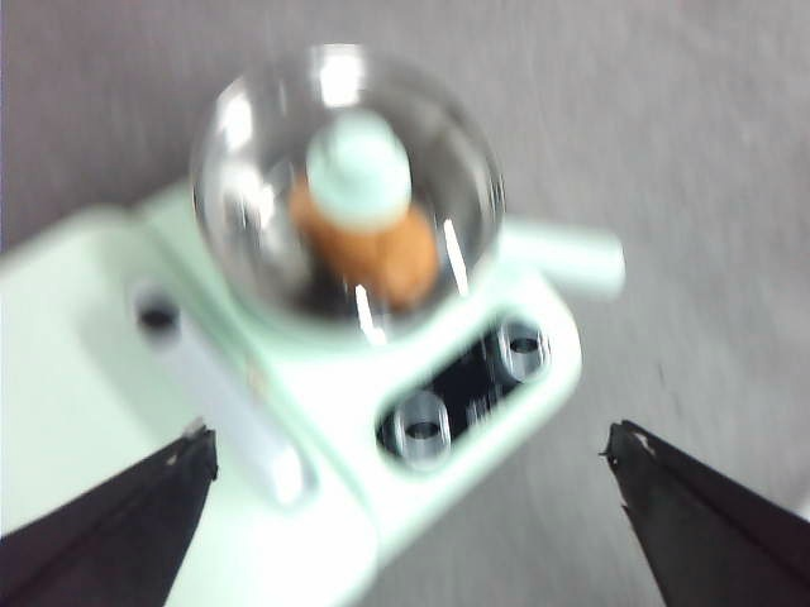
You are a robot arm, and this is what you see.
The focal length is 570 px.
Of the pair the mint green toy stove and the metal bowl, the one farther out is the mint green toy stove.
